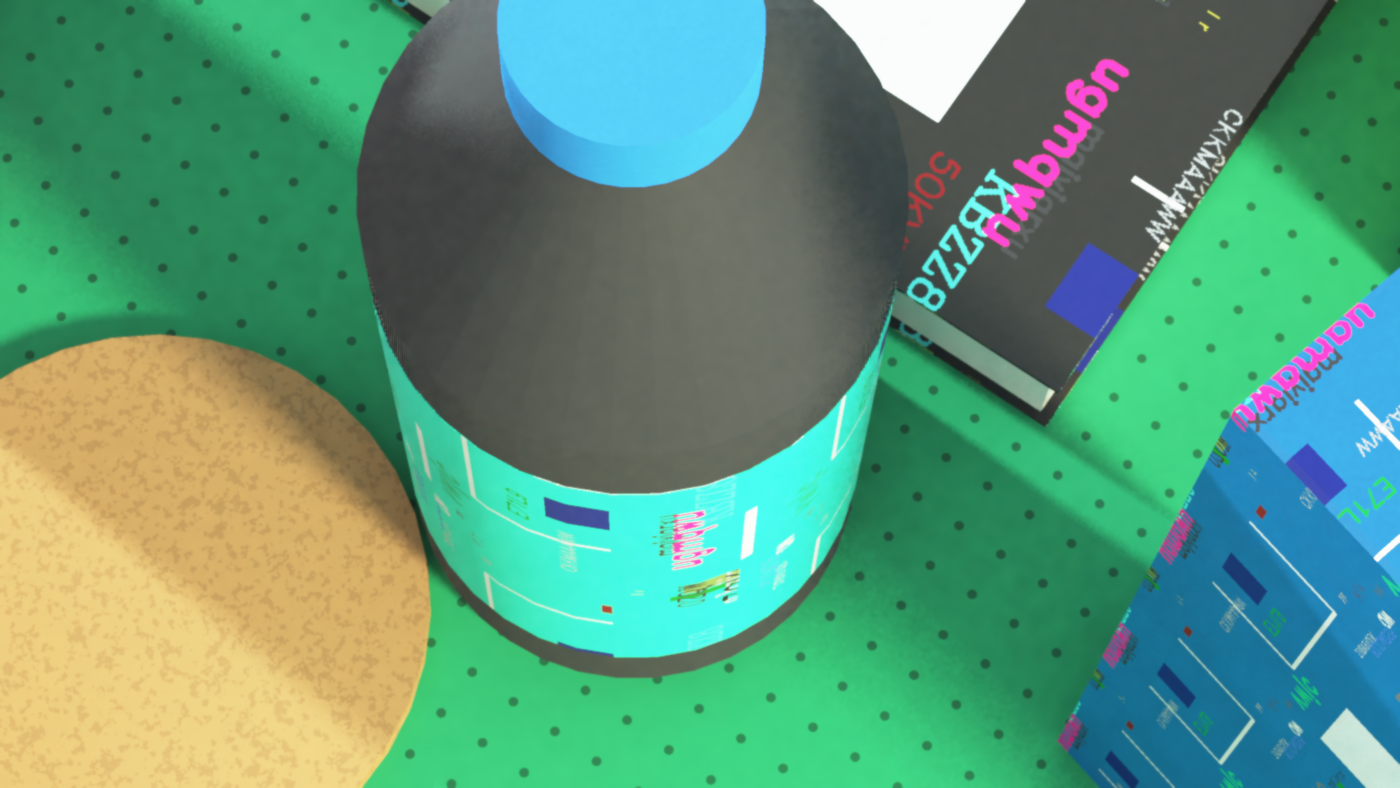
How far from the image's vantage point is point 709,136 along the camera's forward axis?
409 mm

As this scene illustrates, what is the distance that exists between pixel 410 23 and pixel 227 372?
67 millimetres

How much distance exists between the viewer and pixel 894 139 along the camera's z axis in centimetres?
46.1

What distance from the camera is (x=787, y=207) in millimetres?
437

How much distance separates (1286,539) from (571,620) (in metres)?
0.152

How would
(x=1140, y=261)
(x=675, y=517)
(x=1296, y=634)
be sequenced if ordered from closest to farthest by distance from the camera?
1. (x=1296, y=634)
2. (x=675, y=517)
3. (x=1140, y=261)

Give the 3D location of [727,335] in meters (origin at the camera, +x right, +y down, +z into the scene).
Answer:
(0.003, -0.007, 0.441)

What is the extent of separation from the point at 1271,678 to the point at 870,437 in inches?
5.47

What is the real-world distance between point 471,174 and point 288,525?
0.149 meters

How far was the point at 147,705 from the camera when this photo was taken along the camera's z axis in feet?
1.848

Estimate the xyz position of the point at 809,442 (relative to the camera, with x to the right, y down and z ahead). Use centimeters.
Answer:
(1.4, 0.6, 47.6)

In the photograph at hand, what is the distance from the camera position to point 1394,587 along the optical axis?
0.394 metres

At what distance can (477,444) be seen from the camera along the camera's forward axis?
46.7cm

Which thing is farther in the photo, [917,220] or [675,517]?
[917,220]

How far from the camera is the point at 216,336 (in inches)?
23.04

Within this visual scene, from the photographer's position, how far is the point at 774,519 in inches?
19.75

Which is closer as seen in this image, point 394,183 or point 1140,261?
point 394,183

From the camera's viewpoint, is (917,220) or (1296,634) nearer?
(1296,634)

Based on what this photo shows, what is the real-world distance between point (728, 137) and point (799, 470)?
82mm

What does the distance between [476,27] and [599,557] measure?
85 millimetres

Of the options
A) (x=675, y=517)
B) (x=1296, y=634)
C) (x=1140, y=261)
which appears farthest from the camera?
(x=1140, y=261)

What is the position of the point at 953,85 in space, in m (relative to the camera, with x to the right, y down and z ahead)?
(0.040, -0.049, 0.579)

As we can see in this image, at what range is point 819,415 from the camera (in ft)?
1.533
